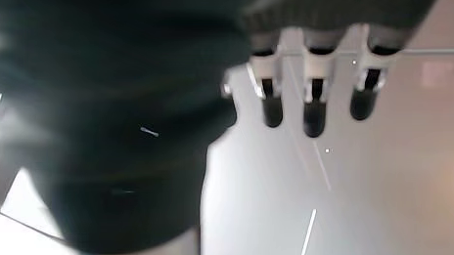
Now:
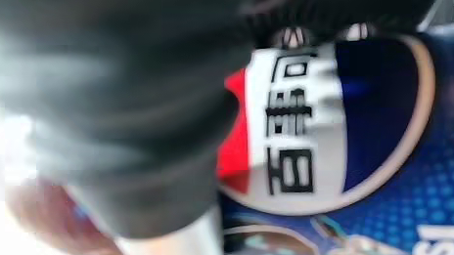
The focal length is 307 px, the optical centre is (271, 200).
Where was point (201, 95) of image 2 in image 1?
on the gripper
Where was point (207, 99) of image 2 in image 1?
on the gripper
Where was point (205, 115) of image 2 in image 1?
on the gripper
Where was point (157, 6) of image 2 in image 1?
on the gripper
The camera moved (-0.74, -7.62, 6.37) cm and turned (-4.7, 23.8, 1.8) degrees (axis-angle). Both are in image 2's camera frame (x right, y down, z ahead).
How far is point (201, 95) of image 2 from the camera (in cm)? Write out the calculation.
Same point in image 1: it moves with the camera, so can't triangulate
Depth by eye ≈ 5.5 cm
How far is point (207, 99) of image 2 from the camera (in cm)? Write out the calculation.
Same point in image 1: it moves with the camera, so can't triangulate
Depth by eye ≈ 5.7 cm
